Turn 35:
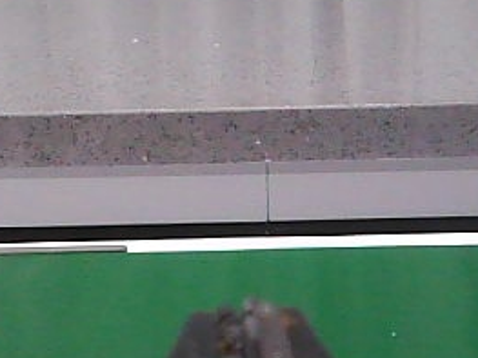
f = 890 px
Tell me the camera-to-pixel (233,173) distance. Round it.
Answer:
25 in
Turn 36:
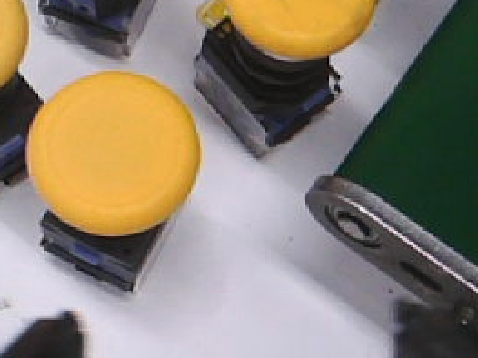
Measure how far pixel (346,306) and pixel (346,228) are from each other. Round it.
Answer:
2 in
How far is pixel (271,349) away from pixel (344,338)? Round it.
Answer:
1 in
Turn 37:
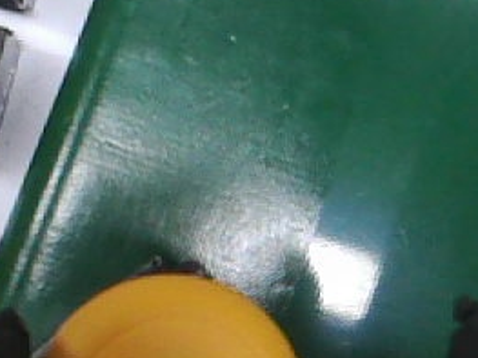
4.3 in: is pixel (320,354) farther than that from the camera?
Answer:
yes
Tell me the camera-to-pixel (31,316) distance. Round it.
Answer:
8 in
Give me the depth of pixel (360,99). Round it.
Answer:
8 in
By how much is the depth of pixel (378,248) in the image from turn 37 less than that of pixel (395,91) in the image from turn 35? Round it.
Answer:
17 in
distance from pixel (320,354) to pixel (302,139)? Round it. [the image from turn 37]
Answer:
2 in
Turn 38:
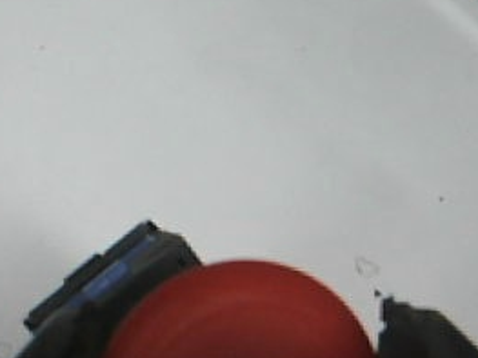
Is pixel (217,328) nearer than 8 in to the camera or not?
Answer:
yes
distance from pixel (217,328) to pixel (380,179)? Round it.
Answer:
9 in
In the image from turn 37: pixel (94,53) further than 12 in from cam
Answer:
no
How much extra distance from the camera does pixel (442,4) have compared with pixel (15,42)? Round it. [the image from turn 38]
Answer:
2 in
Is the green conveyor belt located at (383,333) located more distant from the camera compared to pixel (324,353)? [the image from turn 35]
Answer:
yes
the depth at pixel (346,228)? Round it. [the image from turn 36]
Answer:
9 in
